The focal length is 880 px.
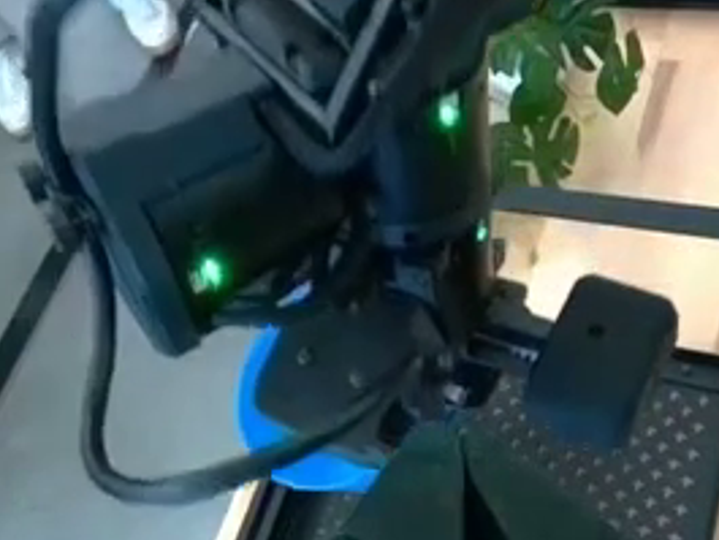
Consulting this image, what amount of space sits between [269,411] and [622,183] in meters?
0.354

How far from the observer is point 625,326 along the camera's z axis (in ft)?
1.024

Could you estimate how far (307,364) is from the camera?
0.971ft

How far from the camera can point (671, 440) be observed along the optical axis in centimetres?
47.2

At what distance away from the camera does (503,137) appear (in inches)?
21.27

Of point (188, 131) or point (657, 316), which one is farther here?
point (657, 316)

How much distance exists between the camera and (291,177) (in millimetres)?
245

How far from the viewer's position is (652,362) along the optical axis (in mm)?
305

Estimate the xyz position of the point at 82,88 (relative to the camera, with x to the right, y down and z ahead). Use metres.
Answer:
(-0.669, -0.438, 2.177)

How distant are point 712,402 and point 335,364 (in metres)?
0.275

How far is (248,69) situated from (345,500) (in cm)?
33.2

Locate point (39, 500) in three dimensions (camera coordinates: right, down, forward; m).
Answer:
(-0.581, 0.421, 1.594)

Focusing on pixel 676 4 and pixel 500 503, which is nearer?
pixel 500 503

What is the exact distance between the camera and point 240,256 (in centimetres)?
24.4

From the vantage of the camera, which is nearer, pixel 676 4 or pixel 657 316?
pixel 657 316

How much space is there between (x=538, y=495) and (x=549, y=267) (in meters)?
0.479

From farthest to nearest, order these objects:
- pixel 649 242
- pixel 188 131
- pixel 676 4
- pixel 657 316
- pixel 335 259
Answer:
pixel 676 4
pixel 649 242
pixel 657 316
pixel 335 259
pixel 188 131

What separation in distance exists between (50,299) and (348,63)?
1.742 metres

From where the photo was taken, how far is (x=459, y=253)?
296mm

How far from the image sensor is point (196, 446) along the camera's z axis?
155.0 cm

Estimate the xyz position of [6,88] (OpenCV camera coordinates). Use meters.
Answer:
(-0.829, -0.426, 2.118)

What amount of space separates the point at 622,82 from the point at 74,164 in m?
0.391

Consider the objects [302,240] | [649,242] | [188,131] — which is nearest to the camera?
[188,131]
